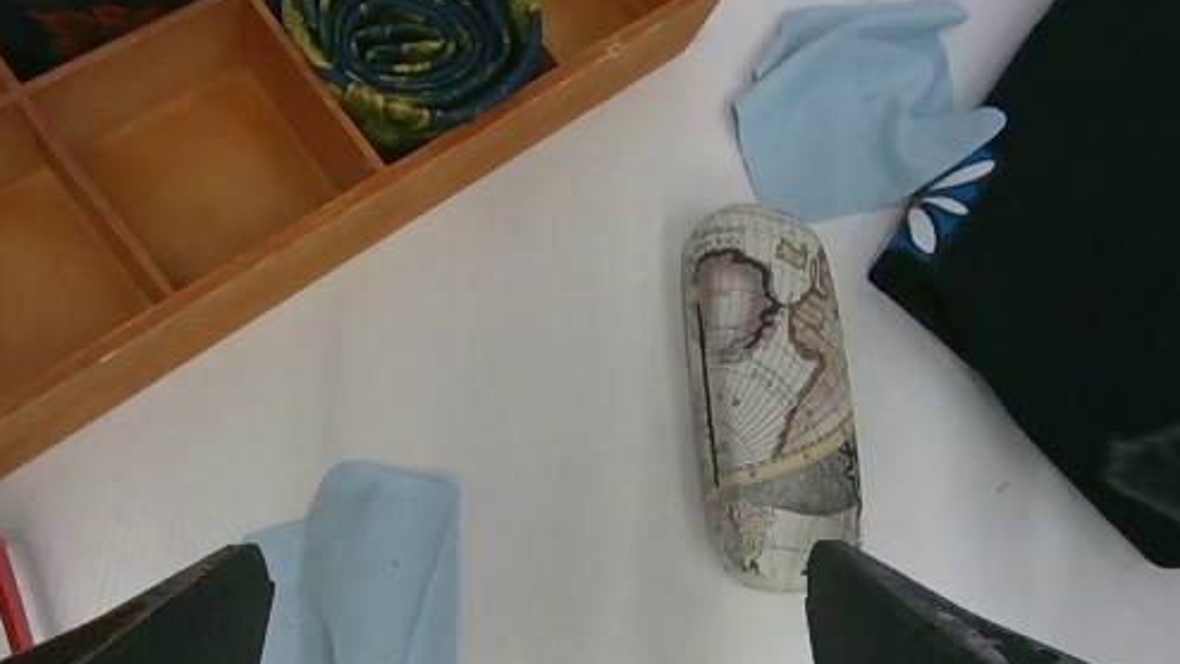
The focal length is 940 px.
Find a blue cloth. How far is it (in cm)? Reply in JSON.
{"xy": [849, 120], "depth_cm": 43.3}
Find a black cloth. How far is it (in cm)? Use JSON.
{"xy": [1109, 278], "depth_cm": 43.3}
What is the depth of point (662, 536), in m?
0.37
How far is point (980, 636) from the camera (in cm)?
10.1
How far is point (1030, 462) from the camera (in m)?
0.43
